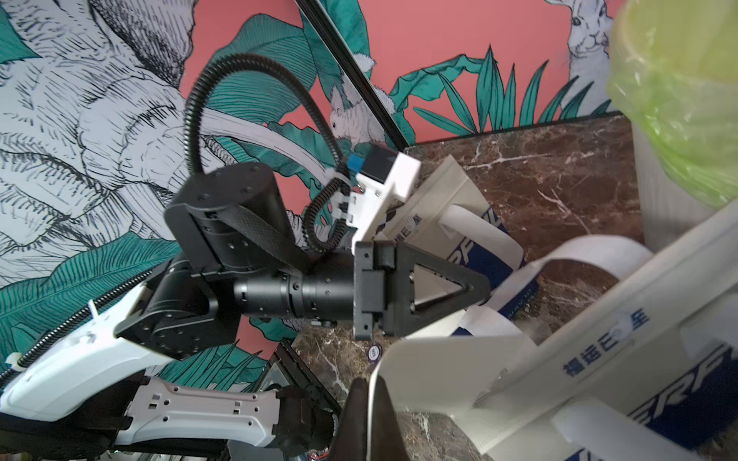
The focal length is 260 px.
[request] Which lies at a shorter distance from the camera: point x=426, y=284 or point x=467, y=198?
[reply] Point x=426, y=284
[request] Between point x=104, y=73 and point x=230, y=383, what's closest to the camera?
[reply] Point x=104, y=73
[request] Which lies at a shorter distance from the camera: point x=632, y=56 or point x=237, y=424?
[reply] Point x=632, y=56
[request] From the viewpoint of this shot, is point x=239, y=178 under 20 centimetres away? Write 1 for yes and 0 for no.
[reply] 1
[request] dist point x=104, y=73 to point x=237, y=424? Answer in centimetres.
[reply] 60.5 centimetres
